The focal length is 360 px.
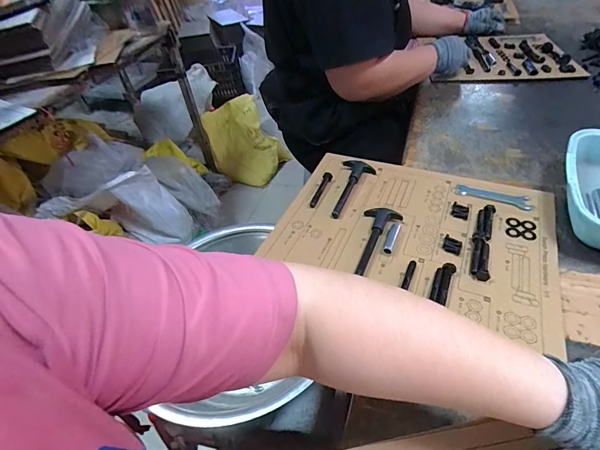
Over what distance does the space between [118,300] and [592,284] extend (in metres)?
0.51

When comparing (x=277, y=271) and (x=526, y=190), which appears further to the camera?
(x=526, y=190)

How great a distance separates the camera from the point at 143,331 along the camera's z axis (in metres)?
0.18

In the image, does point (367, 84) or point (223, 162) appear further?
point (223, 162)

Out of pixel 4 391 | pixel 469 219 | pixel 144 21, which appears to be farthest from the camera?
pixel 144 21

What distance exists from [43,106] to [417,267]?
1.17m

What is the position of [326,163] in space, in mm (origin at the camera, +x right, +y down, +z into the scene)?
(50, -112, 638)

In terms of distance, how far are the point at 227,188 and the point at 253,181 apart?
0.15 m

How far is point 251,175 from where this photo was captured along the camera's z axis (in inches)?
79.65

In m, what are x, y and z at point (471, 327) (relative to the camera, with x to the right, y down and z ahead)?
(0.119, 0.071, 0.235)

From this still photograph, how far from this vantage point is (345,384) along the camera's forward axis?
0.24 metres

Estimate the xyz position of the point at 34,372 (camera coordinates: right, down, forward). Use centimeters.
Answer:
(-10.4, 5.9, 15.3)

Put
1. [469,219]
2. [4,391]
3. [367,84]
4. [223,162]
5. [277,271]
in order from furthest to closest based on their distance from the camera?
1. [223,162]
2. [367,84]
3. [469,219]
4. [277,271]
5. [4,391]

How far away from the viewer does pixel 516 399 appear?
213mm

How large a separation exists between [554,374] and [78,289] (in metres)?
0.28

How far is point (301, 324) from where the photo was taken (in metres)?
0.23

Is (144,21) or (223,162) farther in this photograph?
(223,162)

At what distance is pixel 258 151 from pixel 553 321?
178.7 centimetres

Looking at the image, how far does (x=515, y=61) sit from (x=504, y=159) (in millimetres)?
491

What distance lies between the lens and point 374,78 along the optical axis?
2.319 feet

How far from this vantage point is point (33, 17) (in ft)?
3.64

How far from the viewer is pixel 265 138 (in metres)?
2.03

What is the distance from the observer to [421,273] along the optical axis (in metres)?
0.44
